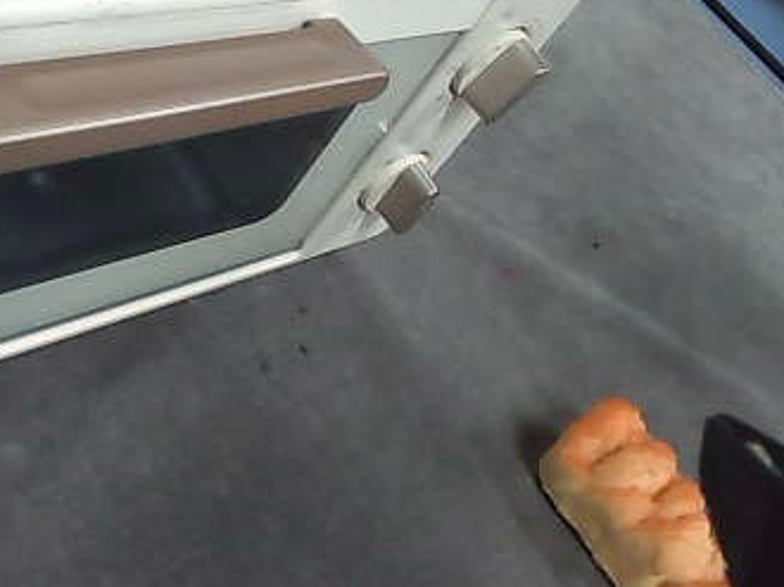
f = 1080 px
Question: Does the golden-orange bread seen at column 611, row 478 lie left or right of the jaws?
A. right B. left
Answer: A.

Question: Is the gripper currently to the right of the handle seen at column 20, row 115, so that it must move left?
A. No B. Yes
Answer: B.

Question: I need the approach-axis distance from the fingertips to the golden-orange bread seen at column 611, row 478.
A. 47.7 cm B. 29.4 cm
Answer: B.

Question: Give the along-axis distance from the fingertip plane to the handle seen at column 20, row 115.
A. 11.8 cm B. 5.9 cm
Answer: A.

